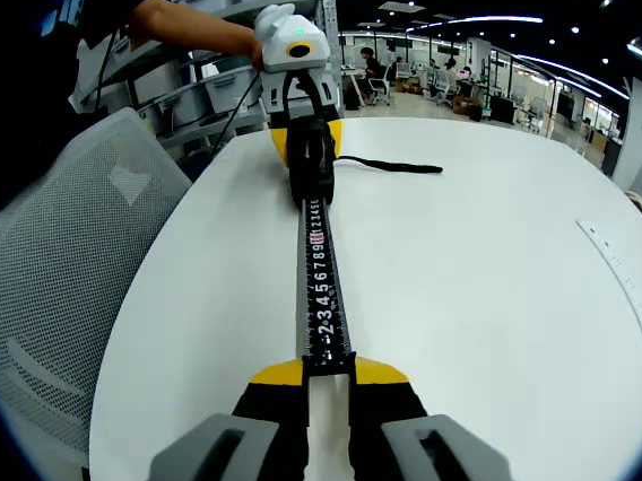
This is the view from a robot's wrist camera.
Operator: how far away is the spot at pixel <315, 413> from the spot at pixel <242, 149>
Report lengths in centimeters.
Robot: 47.0 cm
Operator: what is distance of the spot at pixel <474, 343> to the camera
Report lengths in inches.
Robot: 4.9 in
